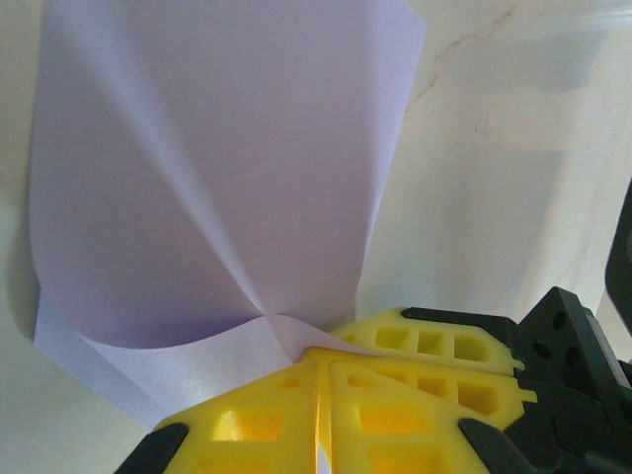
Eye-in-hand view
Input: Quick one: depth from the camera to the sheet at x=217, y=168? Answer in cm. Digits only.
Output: 9.3
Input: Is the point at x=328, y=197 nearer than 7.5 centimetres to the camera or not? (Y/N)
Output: N
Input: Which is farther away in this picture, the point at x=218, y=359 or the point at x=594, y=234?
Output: point at x=594, y=234
